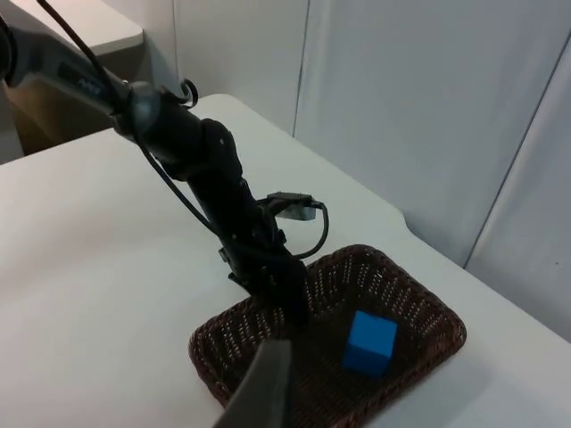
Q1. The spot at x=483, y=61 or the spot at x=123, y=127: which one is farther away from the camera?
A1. the spot at x=483, y=61

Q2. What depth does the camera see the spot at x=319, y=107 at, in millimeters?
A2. 945 millimeters

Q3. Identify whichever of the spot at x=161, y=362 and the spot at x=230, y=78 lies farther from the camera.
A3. the spot at x=230, y=78

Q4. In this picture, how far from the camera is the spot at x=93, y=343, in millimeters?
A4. 664 millimeters

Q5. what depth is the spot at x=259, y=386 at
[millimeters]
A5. 93 millimeters

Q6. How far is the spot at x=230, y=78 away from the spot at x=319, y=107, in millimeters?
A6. 252 millimeters

